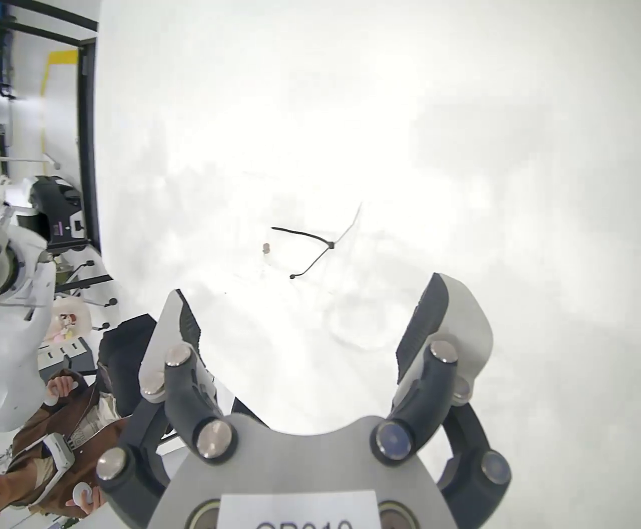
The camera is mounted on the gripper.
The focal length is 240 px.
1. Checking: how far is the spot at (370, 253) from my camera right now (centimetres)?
Roughly 19.5 cm from the viewpoint.
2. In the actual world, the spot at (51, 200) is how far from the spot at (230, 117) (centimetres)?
Estimated: 209.6 cm.
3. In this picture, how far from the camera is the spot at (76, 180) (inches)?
Close to 70.5 in.
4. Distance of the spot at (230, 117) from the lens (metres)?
Maybe 0.237 m.
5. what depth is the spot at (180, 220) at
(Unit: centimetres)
Estimated at 32.1 cm.
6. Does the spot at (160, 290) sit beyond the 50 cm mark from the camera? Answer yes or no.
no
